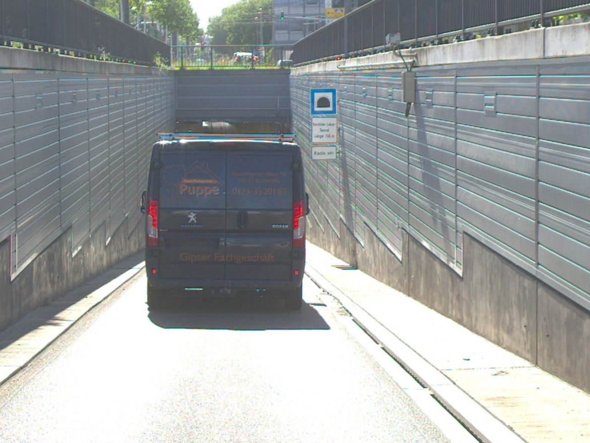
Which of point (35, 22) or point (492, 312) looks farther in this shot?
point (35, 22)

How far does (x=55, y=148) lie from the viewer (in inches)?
843

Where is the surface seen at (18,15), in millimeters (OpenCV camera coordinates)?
(-3207, -2375, 19794)

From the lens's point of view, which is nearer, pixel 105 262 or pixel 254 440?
pixel 254 440

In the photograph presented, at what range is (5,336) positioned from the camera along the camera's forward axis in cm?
1668

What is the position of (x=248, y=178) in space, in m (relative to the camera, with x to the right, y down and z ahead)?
(-0.57, -0.52, 20.99)

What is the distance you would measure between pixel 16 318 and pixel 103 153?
11.3m

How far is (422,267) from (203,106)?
164ft

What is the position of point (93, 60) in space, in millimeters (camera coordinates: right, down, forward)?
(-3437, -2720, 29176)

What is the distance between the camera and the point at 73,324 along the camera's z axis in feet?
63.6

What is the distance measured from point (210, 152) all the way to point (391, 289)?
723 centimetres

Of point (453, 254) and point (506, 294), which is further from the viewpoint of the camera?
point (453, 254)

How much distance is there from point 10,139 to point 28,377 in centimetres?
425

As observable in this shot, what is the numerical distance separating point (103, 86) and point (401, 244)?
6039 mm

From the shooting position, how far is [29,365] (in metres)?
14.6

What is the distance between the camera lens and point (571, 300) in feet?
43.5

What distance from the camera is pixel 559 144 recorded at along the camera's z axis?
13.5 m

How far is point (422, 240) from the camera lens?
24.2 m

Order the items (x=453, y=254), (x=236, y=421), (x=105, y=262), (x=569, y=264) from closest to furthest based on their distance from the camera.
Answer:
(x=236, y=421)
(x=569, y=264)
(x=453, y=254)
(x=105, y=262)

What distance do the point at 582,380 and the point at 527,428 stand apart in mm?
1904

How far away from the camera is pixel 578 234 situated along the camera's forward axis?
12911 mm

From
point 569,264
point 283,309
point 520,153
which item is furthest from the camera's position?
point 283,309

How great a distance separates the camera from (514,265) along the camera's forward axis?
15854 millimetres
